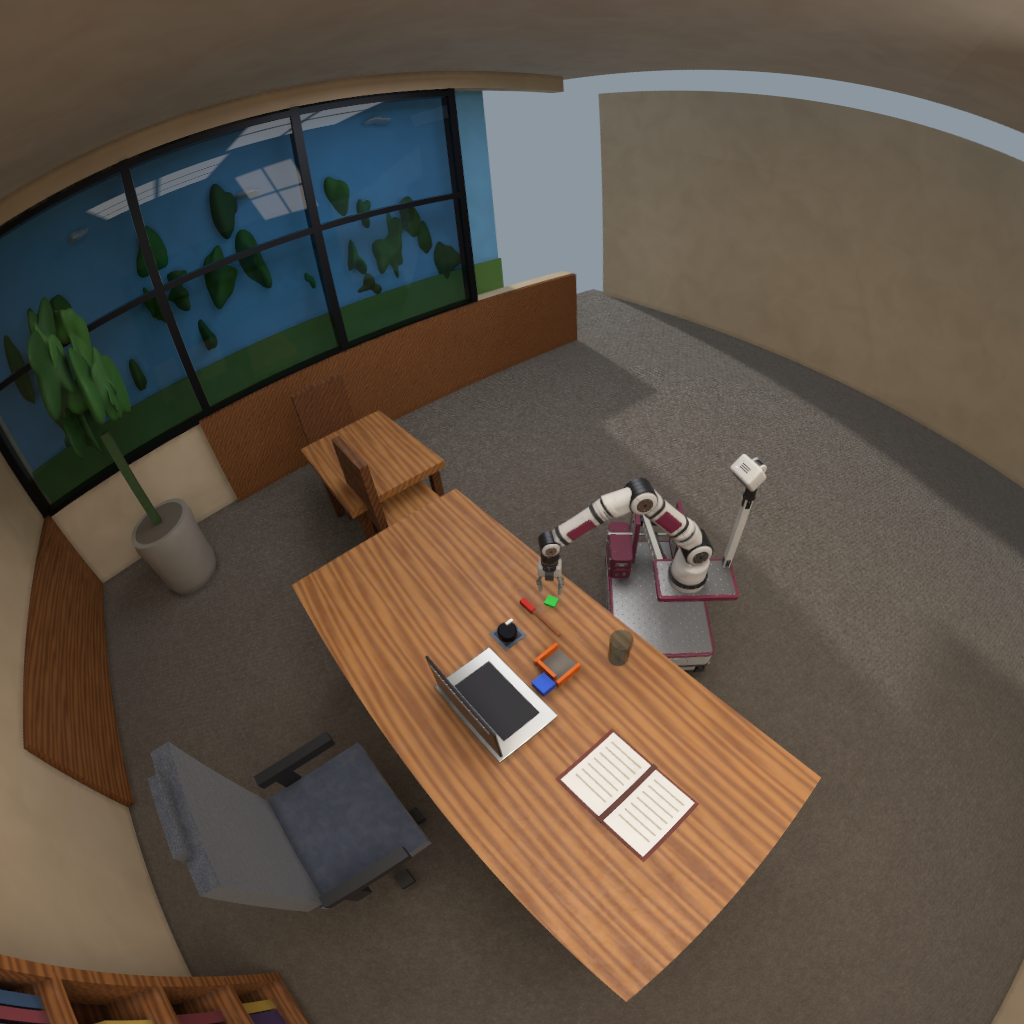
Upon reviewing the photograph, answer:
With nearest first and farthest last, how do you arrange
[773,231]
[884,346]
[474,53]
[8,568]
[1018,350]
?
[8,568], [474,53], [1018,350], [884,346], [773,231]

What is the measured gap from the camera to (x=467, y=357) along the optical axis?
183.09 inches

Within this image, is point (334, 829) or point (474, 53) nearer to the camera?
point (334, 829)

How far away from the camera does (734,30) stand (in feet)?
4.826

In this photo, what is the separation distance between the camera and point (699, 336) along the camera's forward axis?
553.2 cm

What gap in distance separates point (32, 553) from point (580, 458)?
4.328 meters

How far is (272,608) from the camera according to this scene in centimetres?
288.0

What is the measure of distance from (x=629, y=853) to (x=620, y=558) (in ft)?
5.111

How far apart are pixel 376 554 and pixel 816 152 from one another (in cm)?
567.2

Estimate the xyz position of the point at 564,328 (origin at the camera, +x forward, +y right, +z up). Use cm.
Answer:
(531.4, 61.8, 216.0)

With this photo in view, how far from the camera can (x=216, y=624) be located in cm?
279.1

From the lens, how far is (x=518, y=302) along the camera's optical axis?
468.7cm

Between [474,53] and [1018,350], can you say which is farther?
[1018,350]

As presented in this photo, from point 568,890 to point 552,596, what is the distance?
43.77 inches

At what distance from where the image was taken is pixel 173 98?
4.902 feet

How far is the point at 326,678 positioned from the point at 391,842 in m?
1.286

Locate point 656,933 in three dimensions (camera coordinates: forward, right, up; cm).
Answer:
(94.9, 41.6, -121.4)

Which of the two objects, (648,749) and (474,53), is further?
(474,53)

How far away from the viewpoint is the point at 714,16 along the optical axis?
132.1cm

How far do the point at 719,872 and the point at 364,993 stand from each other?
5.319 ft

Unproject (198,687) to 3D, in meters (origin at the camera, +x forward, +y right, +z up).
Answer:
(2.427, -1.985, -1.111)

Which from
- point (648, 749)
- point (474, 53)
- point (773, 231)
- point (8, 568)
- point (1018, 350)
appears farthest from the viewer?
point (773, 231)

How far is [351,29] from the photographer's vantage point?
4.664ft
